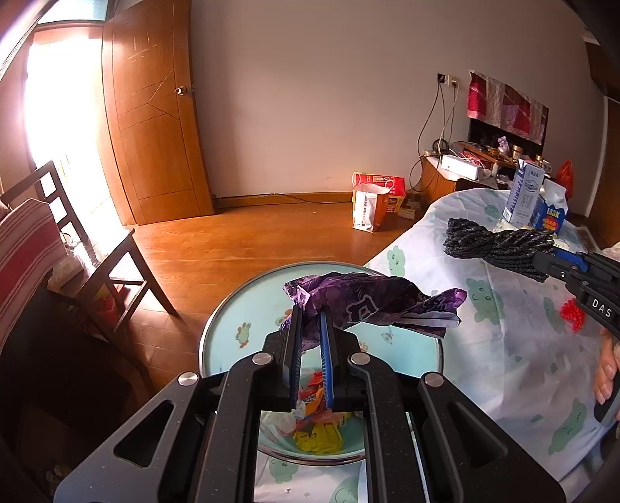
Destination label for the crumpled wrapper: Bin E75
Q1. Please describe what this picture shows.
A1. A black gripper holds a crumpled wrapper over a round container with colourful scraps inside, in a room with a wooden floor, an open door and a cloth-covered table.

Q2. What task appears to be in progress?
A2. Placing rubbish into a bin.

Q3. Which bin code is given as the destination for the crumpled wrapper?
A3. E75

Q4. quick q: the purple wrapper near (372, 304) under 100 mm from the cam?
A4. No.

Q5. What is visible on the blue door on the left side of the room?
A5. The door is brown, with a round metal knob.

